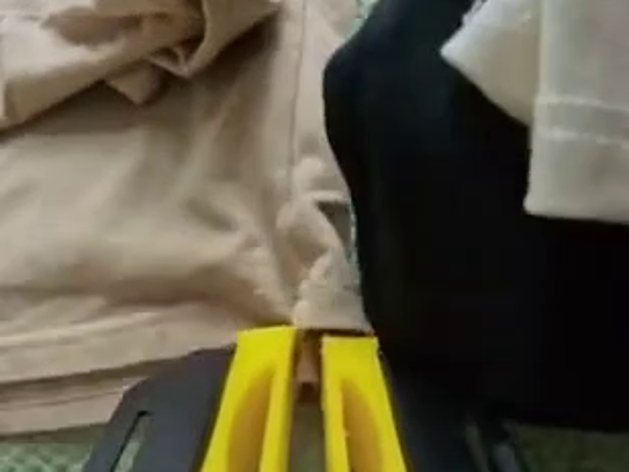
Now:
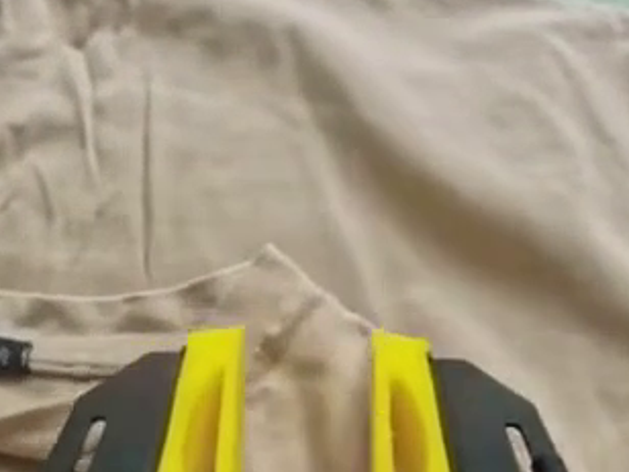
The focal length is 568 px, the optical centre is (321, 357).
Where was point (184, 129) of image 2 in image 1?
out of view
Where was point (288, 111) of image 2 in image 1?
out of view
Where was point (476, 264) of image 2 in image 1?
out of view
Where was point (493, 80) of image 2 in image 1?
out of view
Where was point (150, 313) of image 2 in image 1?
out of view
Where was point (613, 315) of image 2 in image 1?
out of view
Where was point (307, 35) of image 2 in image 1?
out of view
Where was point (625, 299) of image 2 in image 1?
out of view
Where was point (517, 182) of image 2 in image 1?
out of view
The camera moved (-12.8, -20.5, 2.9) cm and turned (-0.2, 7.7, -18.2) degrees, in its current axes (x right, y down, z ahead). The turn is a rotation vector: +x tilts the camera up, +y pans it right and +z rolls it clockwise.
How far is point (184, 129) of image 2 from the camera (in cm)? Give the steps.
Match in image 1: out of view, so can't triangulate
Depth by eye ~ 20.9 cm
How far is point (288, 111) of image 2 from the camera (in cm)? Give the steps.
Match in image 1: out of view, so can't triangulate
Depth by eye ~ 21.2 cm
